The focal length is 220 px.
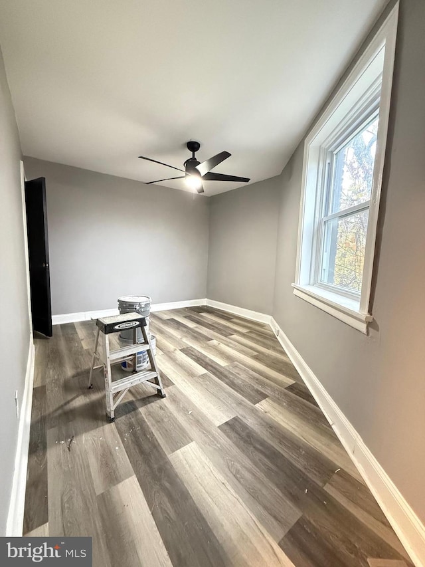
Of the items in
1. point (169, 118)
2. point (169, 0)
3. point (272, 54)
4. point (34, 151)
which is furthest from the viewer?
point (34, 151)

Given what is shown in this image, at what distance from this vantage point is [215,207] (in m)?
4.90

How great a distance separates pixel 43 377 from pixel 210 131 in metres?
3.03

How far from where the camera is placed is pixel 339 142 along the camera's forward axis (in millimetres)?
2070

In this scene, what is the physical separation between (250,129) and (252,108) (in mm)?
356

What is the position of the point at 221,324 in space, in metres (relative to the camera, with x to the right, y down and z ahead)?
(0.16, 0.73, 3.86)

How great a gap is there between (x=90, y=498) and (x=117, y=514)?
17cm

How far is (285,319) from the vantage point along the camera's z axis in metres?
2.95

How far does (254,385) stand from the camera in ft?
6.69

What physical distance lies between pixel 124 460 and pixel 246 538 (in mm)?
741

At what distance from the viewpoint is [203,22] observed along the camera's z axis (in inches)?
50.1

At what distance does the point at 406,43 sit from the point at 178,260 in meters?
4.15

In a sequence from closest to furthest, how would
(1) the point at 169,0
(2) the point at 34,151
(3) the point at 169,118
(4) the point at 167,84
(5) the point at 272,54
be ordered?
1. (1) the point at 169,0
2. (5) the point at 272,54
3. (4) the point at 167,84
4. (3) the point at 169,118
5. (2) the point at 34,151

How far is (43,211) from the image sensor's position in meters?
2.70

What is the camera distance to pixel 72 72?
1643mm

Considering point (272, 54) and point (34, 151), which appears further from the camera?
point (34, 151)

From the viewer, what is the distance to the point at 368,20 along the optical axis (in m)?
1.25

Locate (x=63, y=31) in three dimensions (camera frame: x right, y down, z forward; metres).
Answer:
(-0.93, -1.57, 1.35)

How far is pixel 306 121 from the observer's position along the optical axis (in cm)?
217

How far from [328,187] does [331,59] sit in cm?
105

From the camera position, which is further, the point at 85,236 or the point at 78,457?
the point at 85,236

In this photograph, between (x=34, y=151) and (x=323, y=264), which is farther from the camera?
(x=34, y=151)

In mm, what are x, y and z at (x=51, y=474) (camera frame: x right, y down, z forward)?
(-869, 1032, 1163)
